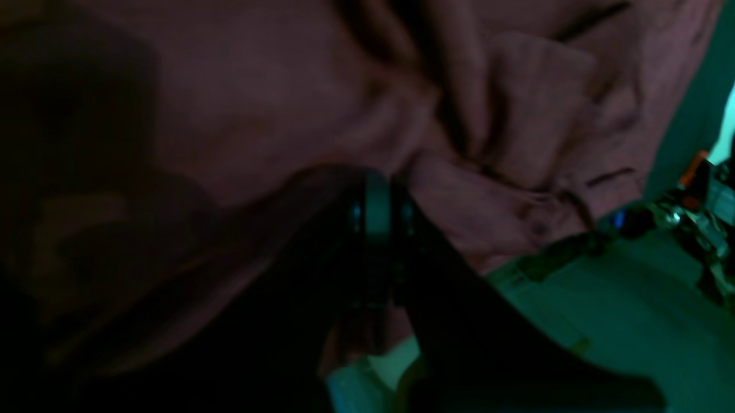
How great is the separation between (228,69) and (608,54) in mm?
175

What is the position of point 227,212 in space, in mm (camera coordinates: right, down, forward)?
(-49, 1, 104)

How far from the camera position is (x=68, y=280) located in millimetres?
92

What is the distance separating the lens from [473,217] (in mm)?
150

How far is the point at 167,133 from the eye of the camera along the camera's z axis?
0.085 meters

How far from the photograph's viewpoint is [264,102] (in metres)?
0.092

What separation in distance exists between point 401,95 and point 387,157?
0.023 meters

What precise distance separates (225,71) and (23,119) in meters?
0.046

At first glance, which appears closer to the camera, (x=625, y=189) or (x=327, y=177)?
(x=327, y=177)

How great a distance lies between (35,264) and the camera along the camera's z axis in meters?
0.086

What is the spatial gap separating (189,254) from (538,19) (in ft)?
0.570

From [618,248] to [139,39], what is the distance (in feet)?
14.042

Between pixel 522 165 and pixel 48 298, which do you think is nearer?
pixel 48 298

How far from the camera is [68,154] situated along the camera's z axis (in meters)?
0.077

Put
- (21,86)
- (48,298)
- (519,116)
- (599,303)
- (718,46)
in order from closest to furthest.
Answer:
1. (21,86)
2. (48,298)
3. (519,116)
4. (718,46)
5. (599,303)

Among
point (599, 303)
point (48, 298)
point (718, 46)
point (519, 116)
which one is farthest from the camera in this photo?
point (599, 303)

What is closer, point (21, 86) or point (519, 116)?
point (21, 86)

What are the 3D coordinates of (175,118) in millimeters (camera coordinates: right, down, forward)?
(-53, -25, 84)

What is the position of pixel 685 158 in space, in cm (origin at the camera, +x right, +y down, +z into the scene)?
(41.3, -6.9, 40.6)

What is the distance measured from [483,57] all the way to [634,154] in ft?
0.855

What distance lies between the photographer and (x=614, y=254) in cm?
329.1

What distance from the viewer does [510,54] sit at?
119 millimetres

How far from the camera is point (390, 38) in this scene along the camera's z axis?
100 millimetres
